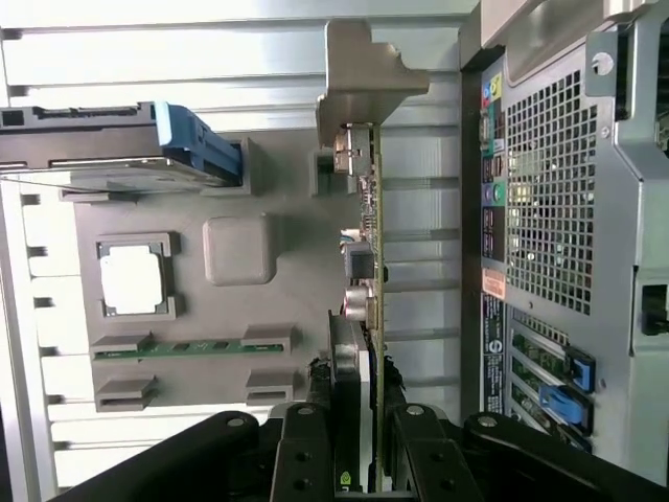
Q: Length of the straight line joining the point at (632,64) and the point at (172,352) (centimetres)?
A: 30.8
Q: Find any holder and give the pixel.
A: (240,252)
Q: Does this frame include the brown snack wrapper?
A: no
